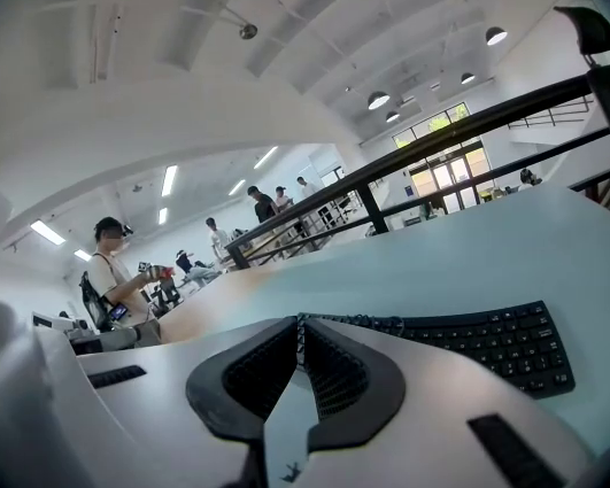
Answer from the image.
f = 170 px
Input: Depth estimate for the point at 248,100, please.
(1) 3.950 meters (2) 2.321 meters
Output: 2
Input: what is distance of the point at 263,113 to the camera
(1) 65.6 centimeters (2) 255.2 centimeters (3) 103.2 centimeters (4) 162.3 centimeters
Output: 2
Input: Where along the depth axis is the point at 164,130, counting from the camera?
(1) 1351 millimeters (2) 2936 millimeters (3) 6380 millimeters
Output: 1
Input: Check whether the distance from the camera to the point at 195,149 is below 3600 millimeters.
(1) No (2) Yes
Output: 2
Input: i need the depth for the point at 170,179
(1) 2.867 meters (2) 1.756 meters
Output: 1
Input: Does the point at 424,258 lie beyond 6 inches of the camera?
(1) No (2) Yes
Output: 2
